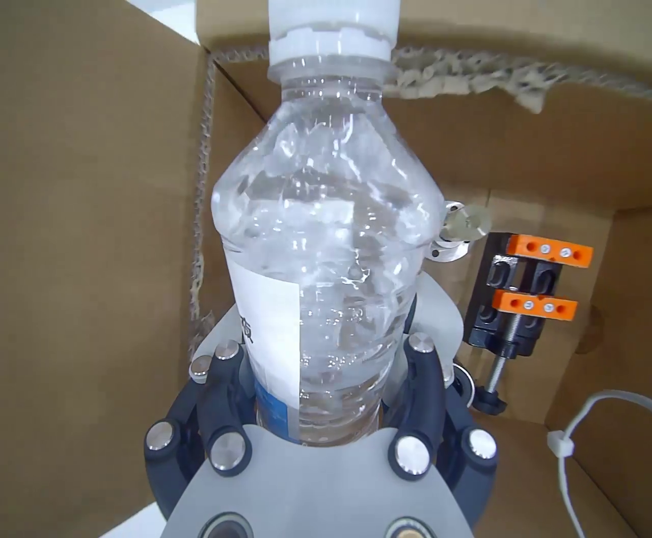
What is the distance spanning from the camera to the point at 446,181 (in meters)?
0.223

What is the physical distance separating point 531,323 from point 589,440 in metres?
0.137

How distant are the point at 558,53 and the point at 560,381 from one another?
0.282m

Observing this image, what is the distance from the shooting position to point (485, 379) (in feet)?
0.798

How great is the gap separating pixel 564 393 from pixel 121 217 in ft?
1.201

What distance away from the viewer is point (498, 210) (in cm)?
22.5

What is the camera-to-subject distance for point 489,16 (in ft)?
0.255

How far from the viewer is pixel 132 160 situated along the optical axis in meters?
0.091

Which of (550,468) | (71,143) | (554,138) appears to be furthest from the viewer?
(550,468)

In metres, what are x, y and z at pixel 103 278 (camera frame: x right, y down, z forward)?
(-0.083, 0.003, 0.092)

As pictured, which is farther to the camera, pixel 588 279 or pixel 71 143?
pixel 588 279

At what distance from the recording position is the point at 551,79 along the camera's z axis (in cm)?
8.9

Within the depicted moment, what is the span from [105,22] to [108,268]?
8.5 centimetres

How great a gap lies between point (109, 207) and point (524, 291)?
0.887 feet

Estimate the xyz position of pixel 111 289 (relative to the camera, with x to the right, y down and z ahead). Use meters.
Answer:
(-0.082, 0.007, 0.096)

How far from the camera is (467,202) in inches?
9.10

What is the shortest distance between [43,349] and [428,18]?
177 mm

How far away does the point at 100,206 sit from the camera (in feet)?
0.280

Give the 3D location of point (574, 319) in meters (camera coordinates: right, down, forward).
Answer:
(0.240, 0.046, 0.223)

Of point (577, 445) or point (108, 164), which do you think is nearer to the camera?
point (108, 164)

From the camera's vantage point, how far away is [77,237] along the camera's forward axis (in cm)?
8.2

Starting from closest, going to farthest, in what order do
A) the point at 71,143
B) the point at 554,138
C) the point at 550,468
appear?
the point at 71,143
the point at 554,138
the point at 550,468
